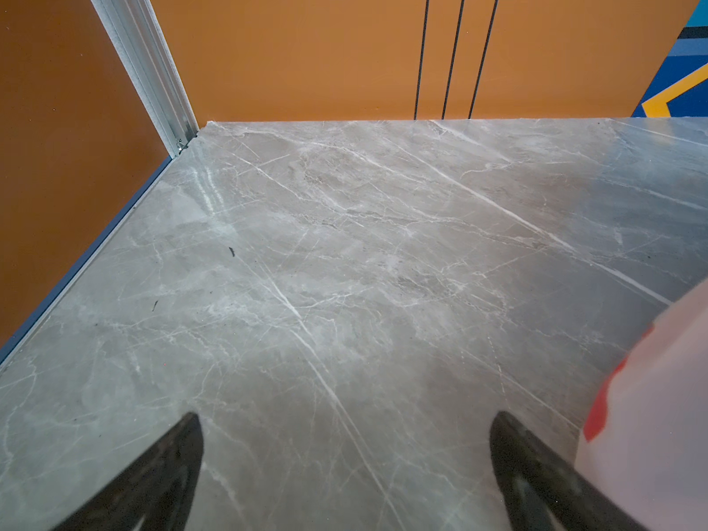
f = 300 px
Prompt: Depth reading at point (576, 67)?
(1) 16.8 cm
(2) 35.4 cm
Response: 2

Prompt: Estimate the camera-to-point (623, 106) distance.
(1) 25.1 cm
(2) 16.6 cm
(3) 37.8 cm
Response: 3

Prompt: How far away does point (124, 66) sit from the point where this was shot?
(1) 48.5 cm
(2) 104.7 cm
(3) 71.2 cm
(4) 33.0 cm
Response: 4

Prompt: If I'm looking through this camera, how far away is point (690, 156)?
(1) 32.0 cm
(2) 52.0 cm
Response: 1

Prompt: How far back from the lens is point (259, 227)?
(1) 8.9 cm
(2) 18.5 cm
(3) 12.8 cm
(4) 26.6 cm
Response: 4

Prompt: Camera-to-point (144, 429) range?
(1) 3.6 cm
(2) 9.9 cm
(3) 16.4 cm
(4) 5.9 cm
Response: 3

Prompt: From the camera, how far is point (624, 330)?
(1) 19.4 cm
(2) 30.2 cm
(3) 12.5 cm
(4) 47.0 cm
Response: 1

